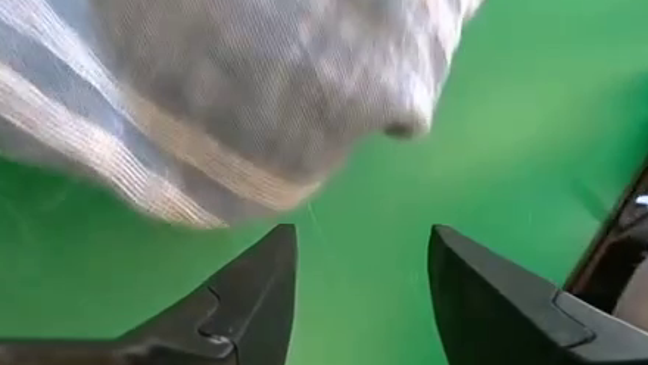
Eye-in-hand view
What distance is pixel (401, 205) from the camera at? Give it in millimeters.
Approximately 206 millimeters
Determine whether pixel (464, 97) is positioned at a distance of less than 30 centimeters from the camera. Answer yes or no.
Yes
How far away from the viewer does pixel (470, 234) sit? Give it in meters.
Approximately 0.234 meters
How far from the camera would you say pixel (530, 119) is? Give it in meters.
Approximately 0.238 meters
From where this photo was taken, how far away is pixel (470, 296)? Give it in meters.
Approximately 0.083 meters
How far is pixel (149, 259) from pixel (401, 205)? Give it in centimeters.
Approximately 10.4 centimeters
